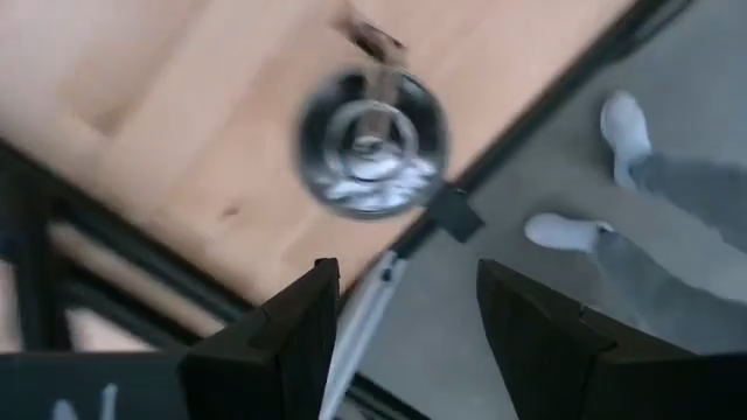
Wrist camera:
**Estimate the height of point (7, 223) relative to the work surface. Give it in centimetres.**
5.8 cm.

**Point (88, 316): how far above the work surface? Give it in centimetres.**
1.7 cm.

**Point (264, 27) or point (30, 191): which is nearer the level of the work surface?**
Point (264, 27).

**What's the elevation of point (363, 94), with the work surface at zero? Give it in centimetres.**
8.6 cm.

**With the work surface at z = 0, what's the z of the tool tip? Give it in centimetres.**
17.5 cm.

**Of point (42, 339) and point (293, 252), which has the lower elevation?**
Point (293, 252).

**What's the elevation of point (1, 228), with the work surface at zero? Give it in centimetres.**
6.2 cm.

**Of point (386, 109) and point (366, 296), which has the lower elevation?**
Point (366, 296).

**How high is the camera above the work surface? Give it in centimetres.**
26.9 cm.

